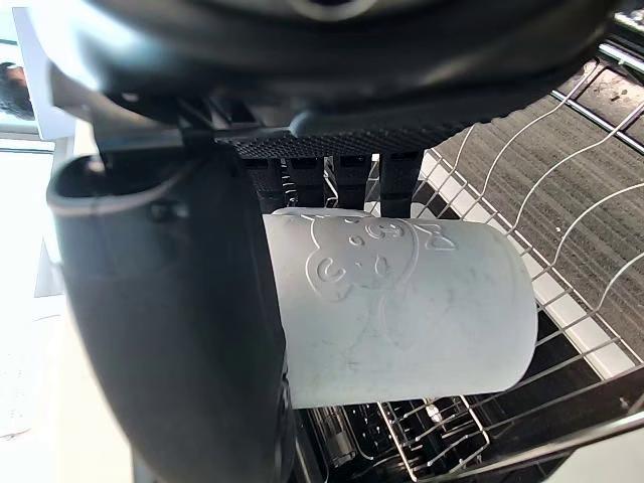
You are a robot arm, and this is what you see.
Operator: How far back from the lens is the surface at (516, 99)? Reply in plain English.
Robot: In this image, the depth of the surface at (516, 99) is roughly 5.2 cm.
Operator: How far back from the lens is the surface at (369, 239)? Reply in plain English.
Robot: In this image, the depth of the surface at (369, 239) is roughly 9.6 cm.
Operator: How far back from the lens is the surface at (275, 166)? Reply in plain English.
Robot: In this image, the depth of the surface at (275, 166) is roughly 12.2 cm.
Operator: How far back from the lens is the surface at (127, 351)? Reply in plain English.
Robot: In this image, the depth of the surface at (127, 351) is roughly 4.2 cm.
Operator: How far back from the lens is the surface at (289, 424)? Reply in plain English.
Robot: In this image, the depth of the surface at (289, 424) is roughly 7.1 cm.
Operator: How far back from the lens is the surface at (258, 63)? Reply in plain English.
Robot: In this image, the depth of the surface at (258, 63) is roughly 4.0 cm.
